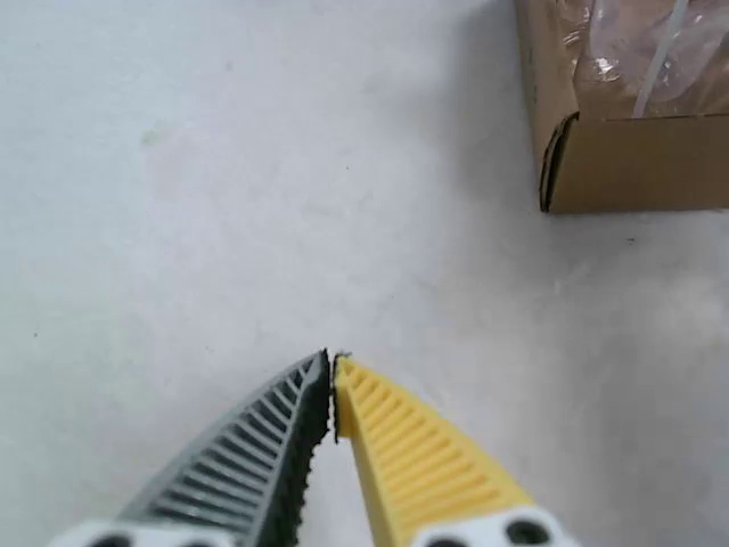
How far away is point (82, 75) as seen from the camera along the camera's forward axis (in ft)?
1.05

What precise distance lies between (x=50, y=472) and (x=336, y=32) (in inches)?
10.09

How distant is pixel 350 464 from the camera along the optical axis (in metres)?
0.17

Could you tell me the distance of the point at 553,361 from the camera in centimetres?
18.2

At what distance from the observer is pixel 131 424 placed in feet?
0.64

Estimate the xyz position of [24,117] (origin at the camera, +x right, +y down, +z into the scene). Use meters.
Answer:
(-0.204, -0.094, 0.308)

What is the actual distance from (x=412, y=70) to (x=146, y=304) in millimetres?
176

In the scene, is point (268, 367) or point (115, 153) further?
point (115, 153)

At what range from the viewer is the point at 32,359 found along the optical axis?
0.22 m

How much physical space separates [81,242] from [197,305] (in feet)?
0.25

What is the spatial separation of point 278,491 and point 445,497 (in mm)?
28

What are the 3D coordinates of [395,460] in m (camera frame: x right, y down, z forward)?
(0.006, 0.035, 0.096)

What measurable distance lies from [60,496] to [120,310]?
75 mm

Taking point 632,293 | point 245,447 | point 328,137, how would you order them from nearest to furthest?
point 245,447 < point 632,293 < point 328,137

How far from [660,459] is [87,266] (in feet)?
0.80

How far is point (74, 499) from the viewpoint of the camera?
183 millimetres

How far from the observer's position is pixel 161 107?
0.29 m

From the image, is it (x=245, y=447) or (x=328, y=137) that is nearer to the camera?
(x=245, y=447)

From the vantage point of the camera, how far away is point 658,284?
0.19 metres

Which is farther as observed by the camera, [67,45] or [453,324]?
[67,45]

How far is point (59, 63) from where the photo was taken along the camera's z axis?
33.2 cm

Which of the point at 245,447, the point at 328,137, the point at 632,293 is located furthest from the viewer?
the point at 328,137

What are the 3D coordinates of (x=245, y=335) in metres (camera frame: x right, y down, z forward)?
(-0.048, 0.024, 0.207)
